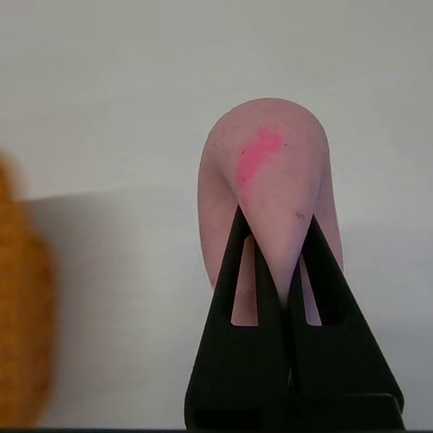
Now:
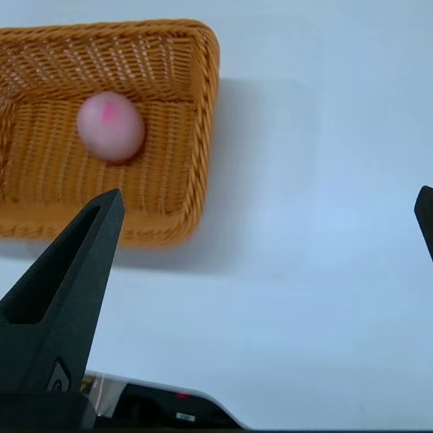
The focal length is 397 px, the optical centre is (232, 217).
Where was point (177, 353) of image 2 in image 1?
out of view
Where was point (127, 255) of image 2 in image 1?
out of view
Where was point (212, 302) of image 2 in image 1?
out of view
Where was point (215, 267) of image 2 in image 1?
out of view
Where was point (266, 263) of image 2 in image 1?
out of view
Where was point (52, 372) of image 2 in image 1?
on the gripper
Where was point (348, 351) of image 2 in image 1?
out of view
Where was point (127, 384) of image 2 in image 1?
out of view
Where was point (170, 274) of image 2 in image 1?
out of view
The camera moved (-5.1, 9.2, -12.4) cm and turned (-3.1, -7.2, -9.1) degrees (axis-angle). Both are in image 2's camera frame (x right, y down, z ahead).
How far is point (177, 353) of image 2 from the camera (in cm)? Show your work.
Match in image 1: out of view, so can't triangulate
Estimated depth: about 37.1 cm
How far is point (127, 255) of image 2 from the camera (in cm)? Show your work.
Match in image 1: out of view, so can't triangulate
Estimated depth: about 40.3 cm
